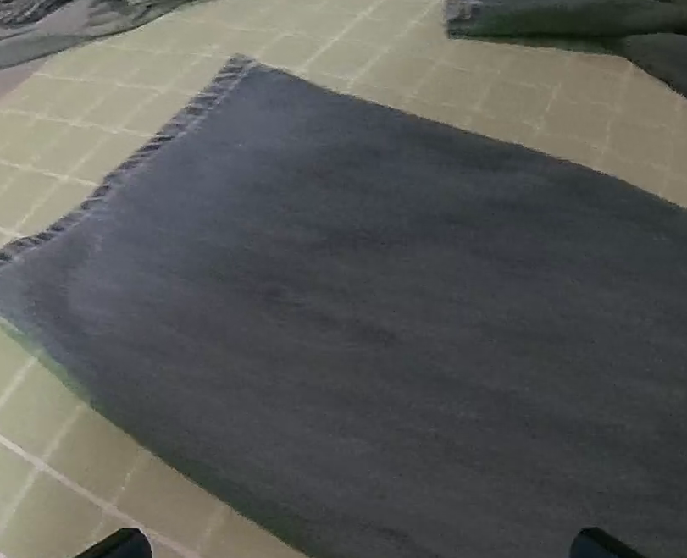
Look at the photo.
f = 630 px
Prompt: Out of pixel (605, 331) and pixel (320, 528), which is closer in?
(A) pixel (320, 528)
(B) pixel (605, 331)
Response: A

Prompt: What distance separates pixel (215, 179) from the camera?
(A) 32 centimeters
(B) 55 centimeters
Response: A

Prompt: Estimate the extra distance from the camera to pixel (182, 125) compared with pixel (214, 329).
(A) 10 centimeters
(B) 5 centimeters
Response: A

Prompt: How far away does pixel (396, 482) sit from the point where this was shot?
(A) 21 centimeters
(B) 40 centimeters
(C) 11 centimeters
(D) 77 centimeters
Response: A

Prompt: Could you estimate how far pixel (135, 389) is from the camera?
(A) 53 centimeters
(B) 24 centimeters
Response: B

